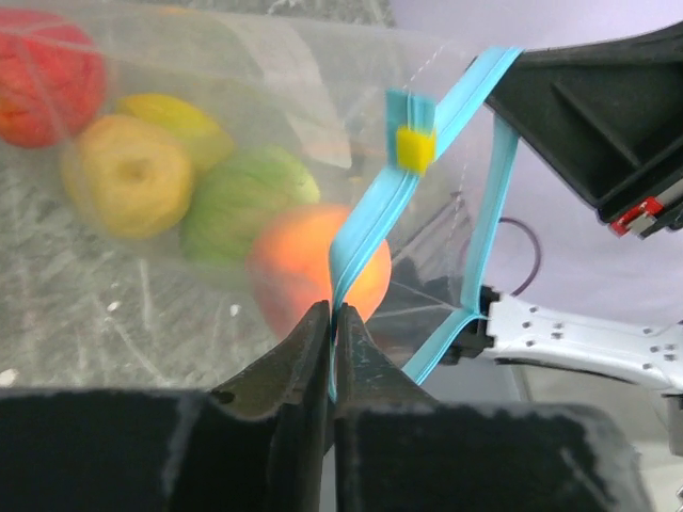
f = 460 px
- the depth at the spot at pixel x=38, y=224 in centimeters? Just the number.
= 31.5
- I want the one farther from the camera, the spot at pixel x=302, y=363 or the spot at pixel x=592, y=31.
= spot at pixel x=592, y=31
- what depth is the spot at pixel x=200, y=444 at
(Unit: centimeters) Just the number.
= 3.3
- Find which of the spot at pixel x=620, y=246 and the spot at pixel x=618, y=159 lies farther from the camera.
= spot at pixel x=620, y=246
